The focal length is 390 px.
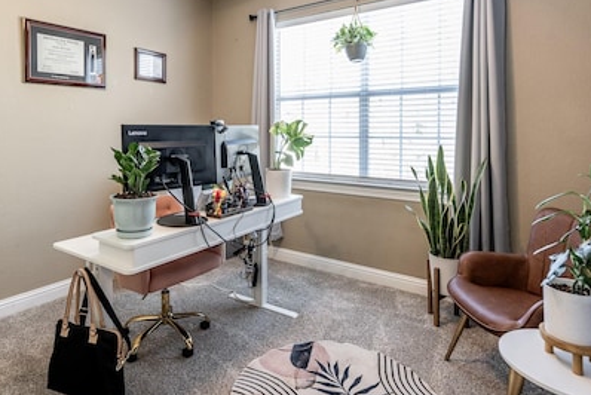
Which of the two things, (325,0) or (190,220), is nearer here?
(190,220)

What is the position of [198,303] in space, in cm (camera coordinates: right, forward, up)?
(-70, 279, -74)

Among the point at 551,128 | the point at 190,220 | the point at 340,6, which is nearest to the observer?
the point at 190,220

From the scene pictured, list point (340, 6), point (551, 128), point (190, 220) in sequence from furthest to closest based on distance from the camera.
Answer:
point (340, 6) > point (551, 128) > point (190, 220)

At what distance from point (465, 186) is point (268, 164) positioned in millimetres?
1674

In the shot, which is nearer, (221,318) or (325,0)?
(221,318)

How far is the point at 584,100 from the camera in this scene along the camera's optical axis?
2439 millimetres

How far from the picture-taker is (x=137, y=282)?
202cm

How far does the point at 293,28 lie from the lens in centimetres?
350

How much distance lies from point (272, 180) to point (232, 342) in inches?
39.5

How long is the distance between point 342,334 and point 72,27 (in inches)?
110

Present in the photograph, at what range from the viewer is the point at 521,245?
275 cm

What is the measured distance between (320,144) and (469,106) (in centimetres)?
127

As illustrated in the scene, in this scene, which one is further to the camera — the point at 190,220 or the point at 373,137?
the point at 373,137

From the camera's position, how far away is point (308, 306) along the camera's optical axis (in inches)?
111

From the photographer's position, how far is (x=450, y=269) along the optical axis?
261 cm

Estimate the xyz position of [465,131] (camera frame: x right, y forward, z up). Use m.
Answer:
(1.13, 2.72, 0.46)

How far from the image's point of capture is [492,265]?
2.33 metres

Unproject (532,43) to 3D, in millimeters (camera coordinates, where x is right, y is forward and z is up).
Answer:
(1478, 2524, 984)

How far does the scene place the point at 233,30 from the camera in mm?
3722

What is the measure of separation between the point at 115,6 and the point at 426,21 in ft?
8.01

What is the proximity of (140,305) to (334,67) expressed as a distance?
2.44m

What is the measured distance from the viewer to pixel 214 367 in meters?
2.08
